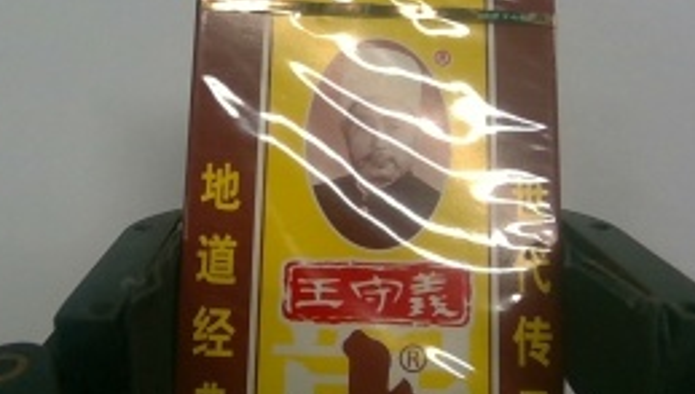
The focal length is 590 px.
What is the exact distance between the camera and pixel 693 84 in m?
0.163

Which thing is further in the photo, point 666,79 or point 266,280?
point 666,79

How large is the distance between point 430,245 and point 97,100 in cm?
11.0

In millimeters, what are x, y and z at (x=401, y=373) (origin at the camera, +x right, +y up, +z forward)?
(7, -24, 80)

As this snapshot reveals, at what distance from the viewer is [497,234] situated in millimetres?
85

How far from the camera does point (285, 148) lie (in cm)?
8.5

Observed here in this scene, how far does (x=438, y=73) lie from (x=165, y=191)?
0.277ft

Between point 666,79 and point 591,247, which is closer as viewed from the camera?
point 591,247

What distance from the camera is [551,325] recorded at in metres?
0.083

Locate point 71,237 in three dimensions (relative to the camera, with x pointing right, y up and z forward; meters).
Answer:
(-0.068, -0.010, 0.140)

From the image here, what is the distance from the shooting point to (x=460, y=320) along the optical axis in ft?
0.270

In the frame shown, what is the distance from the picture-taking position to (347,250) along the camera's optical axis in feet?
0.272

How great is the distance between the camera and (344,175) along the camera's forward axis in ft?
0.279

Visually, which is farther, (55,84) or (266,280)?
(55,84)

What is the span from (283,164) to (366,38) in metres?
0.023

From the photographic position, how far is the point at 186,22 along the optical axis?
0.537 ft

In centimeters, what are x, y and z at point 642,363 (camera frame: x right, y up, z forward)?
(3.5, -2.0, 7.0)

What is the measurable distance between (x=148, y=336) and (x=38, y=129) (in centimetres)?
10.4

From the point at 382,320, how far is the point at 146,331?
0.104ft

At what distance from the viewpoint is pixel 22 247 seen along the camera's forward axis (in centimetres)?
13.9

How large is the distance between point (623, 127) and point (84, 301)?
0.140 m
